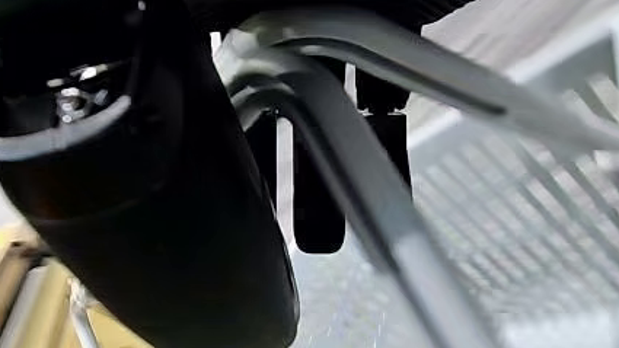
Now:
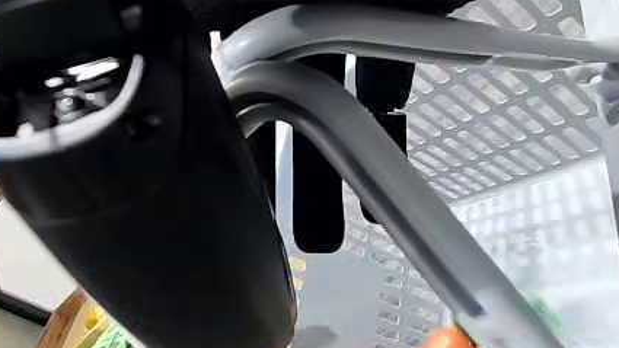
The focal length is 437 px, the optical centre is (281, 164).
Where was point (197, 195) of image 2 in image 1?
on the gripper
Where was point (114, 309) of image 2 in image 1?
on the gripper
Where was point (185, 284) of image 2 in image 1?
on the gripper
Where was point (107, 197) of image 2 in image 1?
on the gripper
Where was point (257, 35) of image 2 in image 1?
moved
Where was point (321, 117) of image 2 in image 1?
moved
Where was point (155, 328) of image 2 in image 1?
on the gripper
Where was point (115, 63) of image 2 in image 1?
moved
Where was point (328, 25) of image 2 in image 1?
on the gripper
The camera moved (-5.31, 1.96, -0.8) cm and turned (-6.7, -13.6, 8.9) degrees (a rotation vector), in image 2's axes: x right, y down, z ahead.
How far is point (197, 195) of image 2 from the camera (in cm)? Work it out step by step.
Same point in image 1: it moves with the camera, so can't triangulate
Depth ≈ 5.7 cm
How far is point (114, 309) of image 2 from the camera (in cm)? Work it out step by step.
Same point in image 1: it moves with the camera, so can't triangulate
Depth ≈ 6.5 cm
